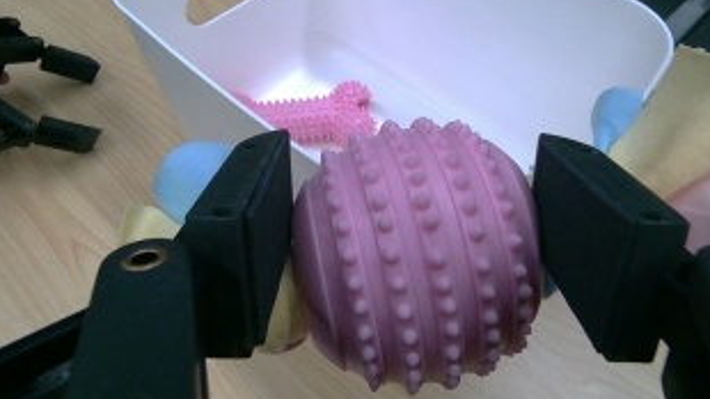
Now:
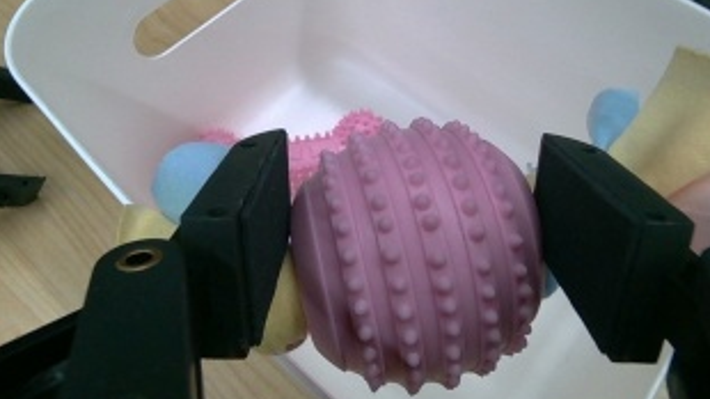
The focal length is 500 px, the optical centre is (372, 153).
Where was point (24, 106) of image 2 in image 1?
[85, 86]
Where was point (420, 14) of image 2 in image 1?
[396, 8]
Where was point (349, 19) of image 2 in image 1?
[343, 17]
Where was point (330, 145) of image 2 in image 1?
[326, 103]
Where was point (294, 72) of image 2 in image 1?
[299, 58]
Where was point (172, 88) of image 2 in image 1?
[208, 54]
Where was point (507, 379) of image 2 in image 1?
hidden
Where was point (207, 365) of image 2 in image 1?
hidden
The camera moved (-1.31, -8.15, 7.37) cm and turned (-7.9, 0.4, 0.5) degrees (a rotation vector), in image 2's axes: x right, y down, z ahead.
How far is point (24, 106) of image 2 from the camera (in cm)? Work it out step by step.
In image 1: (85, 86)
Lens distortion: small
Without the rotation = (85, 86) rotated by (7.9, -0.4, -0.5) degrees = (71, 16)
Shift in y = 16 - 106 = -90 px
Pixels from centre = 16 - 153 = -137 px
Depth = (focal length * move down - pixels from centre * move ahead) / shift = (500 * (-8.15) - (-137) * 7.37) / (-90) = (-4075 - (-1009.69)) / (-90) = -3065.31 / (-90) = 34.1 cm
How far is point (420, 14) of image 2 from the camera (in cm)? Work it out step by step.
In image 1: (396, 8)
Lens distortion: small
Without the rotation = (396, 8) rotated by (7.9, -0.4, -0.5) degrees = (392, -71)
Shift in y = -71 - 14 = -85 px
Pixels from centre = -71 - 153 = -224 px
Depth = (focal length * move down - pixels from centre * move ahead) / shift = (500 * (-8.15) - (-224) * 7.37) / (-85) = (-4075 - (-1650.88)) / (-85) = -2424.12 / (-85) = 28.5 cm
